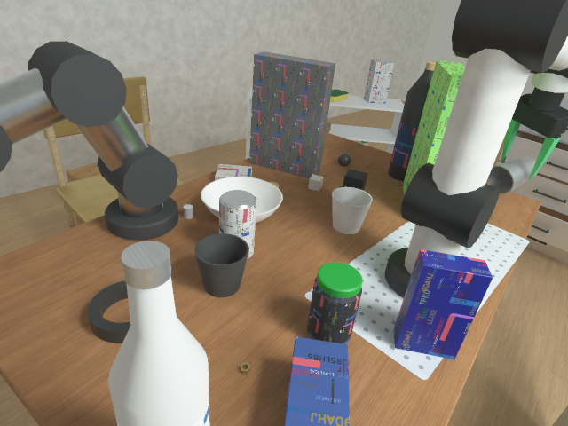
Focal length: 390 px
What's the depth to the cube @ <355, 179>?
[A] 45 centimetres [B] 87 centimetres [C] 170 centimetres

[B] 87 centimetres

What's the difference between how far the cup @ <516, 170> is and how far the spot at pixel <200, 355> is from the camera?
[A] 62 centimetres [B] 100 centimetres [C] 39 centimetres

[A] 62 centimetres

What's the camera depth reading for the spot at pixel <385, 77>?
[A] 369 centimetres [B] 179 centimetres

[B] 179 centimetres

